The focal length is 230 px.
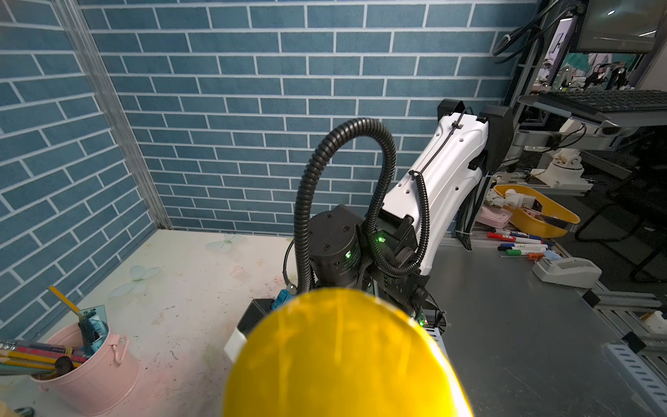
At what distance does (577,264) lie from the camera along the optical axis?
595mm

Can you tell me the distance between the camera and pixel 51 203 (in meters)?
0.525

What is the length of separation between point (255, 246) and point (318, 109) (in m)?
0.414

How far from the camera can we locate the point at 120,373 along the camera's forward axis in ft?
1.272

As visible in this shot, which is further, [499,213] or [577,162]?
[577,162]

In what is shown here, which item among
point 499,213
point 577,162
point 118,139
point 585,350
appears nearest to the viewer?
point 585,350

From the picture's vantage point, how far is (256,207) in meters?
0.773

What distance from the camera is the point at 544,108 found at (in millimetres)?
472

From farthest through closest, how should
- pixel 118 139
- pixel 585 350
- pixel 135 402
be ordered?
1. pixel 118 139
2. pixel 585 350
3. pixel 135 402

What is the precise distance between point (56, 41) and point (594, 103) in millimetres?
1107

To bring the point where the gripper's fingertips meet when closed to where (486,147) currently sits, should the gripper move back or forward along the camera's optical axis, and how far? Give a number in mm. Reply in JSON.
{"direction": "forward", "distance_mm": 264}

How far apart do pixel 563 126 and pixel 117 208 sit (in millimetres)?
1204

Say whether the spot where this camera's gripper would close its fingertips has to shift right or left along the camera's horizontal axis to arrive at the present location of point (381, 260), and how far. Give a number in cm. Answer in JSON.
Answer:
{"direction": "right", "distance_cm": 6.2}

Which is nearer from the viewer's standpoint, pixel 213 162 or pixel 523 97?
pixel 523 97

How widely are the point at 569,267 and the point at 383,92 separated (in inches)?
25.18

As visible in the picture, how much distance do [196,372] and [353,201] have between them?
1.787ft

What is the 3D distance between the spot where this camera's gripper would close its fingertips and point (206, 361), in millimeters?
468

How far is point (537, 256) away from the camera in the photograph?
666mm

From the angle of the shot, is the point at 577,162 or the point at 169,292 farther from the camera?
the point at 577,162

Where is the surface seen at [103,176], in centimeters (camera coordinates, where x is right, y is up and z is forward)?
(-61.0, 12.4, 64.0)

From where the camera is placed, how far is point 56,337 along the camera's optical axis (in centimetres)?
36.4

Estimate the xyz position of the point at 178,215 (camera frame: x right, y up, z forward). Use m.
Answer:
(-0.516, 0.025, 0.817)

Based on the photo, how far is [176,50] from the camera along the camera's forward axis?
21.76 inches

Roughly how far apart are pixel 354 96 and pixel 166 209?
708 millimetres

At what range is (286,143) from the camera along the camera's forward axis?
2.136 ft

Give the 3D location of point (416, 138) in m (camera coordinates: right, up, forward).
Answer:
(0.238, 0.210, 0.616)

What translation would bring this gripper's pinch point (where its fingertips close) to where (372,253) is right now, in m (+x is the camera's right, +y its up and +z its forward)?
(0.049, 0.021, 0.150)
